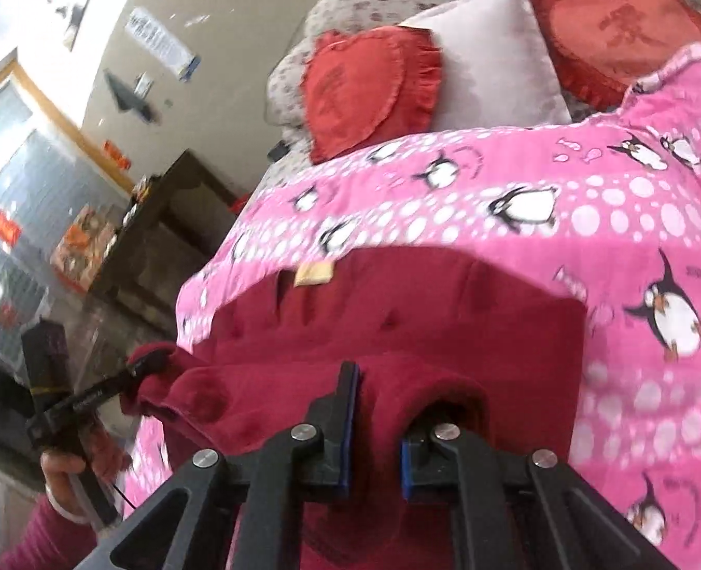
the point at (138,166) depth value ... 182.3 centimetres.
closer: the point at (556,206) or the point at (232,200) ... The point at (556,206).
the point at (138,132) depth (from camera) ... 153.1 centimetres.
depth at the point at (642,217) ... 12.4 centimetres.
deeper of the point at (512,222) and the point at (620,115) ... The point at (620,115).
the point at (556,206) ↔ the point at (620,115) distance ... 23.5 centimetres.
